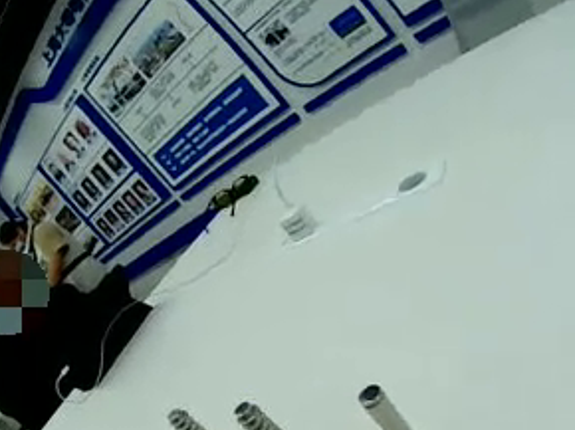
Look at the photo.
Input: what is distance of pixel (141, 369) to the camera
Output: 560 millimetres
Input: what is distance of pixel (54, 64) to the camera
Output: 2743 millimetres
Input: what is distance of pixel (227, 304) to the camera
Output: 562 millimetres
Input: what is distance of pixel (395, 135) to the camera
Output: 712 millimetres
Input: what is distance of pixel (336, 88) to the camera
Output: 2261 millimetres
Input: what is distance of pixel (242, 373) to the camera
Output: 378 millimetres
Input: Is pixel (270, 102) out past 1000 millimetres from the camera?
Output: yes
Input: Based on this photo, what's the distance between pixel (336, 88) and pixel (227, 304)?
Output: 1928 millimetres
